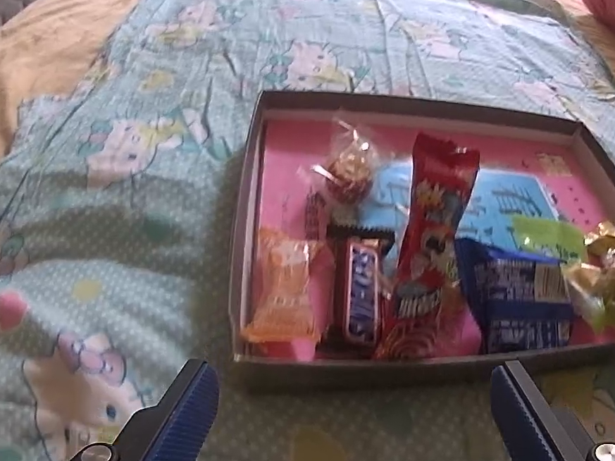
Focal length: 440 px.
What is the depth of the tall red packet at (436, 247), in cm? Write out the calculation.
True size: about 10.2 cm
Opposite edges: (416, 358), (456, 144)
Apparent size = sqrt((456 - 416)^2 + (358 - 144)^2) = 218 px
Depth = focal length * true size / apparent size = 440 * 10.2 / 218 = 20.6 cm
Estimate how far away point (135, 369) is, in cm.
19.0
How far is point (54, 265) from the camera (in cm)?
23.0
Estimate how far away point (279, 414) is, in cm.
19.6
